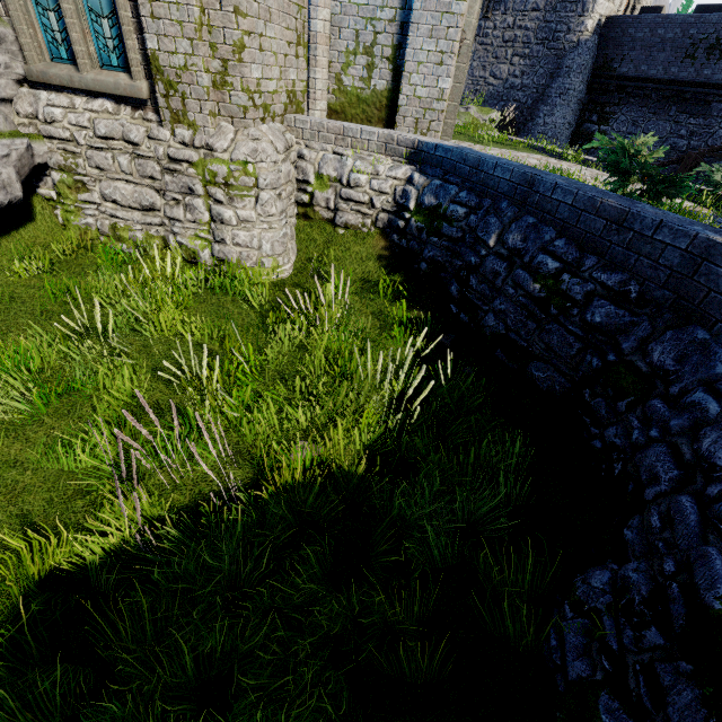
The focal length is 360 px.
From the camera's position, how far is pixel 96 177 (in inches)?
267

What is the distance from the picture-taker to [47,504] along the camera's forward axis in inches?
133

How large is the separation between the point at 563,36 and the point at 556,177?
2463cm

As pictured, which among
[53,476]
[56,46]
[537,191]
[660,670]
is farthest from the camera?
[56,46]

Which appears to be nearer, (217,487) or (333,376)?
(217,487)

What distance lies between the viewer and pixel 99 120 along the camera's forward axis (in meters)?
6.34

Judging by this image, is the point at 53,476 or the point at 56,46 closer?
the point at 53,476

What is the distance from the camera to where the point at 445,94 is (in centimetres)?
749

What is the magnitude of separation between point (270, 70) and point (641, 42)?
81.1 feet

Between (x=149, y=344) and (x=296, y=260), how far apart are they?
3391 mm

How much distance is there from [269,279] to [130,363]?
3221 millimetres

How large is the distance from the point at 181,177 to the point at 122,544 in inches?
240

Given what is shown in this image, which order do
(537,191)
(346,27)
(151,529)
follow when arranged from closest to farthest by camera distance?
(151,529) → (537,191) → (346,27)

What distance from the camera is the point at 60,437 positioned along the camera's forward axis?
13.0ft

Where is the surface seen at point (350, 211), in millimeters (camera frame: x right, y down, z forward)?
(-211, -2940, 7102)

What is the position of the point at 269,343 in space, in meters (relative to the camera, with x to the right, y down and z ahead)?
(-1.43, -0.27, 5.61)

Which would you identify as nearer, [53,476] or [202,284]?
[53,476]

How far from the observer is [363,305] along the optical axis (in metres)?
6.72

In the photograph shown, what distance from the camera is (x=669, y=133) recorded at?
20.2 m

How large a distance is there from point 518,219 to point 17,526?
6573 mm

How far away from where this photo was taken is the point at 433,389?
4961 millimetres

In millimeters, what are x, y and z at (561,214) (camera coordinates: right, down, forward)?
(2539, -1853, 4578)

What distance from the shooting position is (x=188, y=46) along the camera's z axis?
5.49 meters
